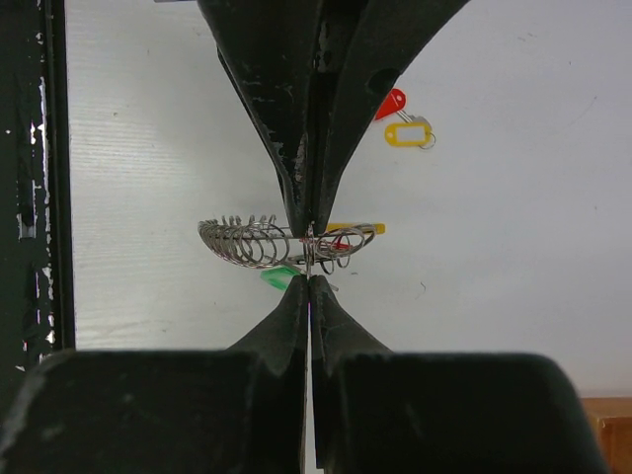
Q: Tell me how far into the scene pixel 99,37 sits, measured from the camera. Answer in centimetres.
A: ~30.1 centimetres.
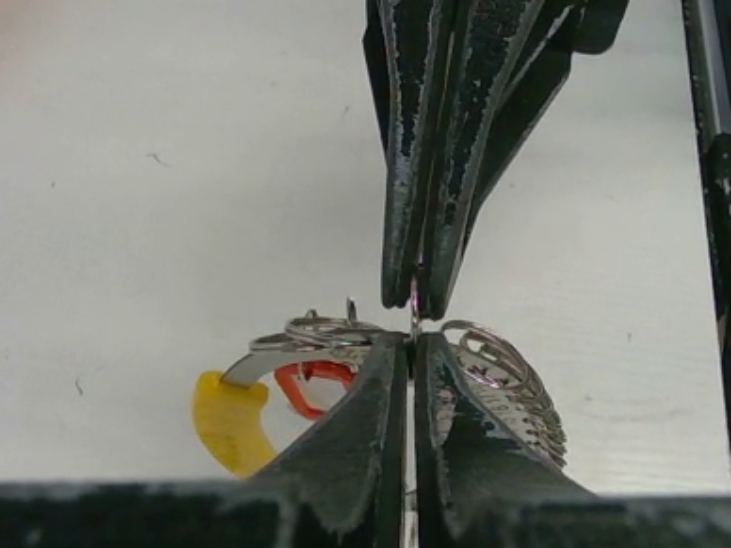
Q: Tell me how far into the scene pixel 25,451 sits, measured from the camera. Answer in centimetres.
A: ~34.6 centimetres.
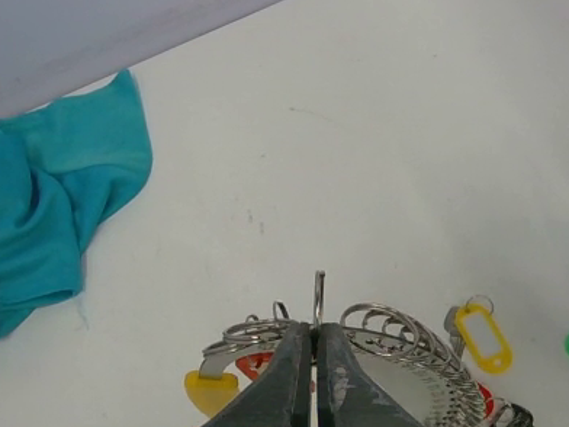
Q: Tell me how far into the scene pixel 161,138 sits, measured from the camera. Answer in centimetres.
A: ~53.5 centimetres.
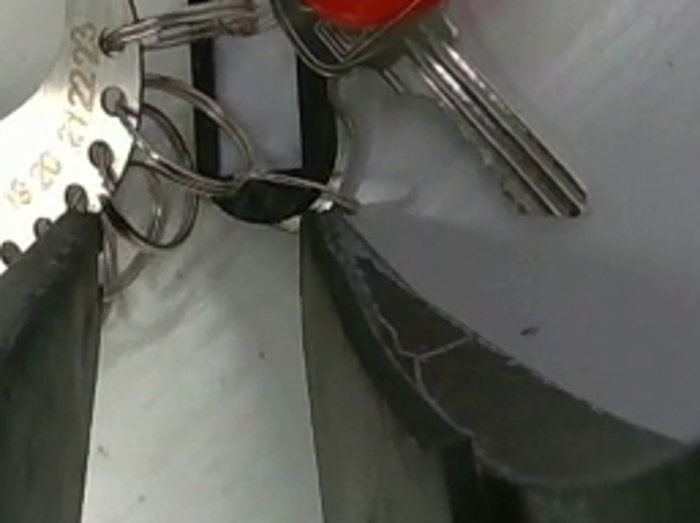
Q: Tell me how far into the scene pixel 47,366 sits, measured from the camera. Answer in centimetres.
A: ~9.0 centimetres.
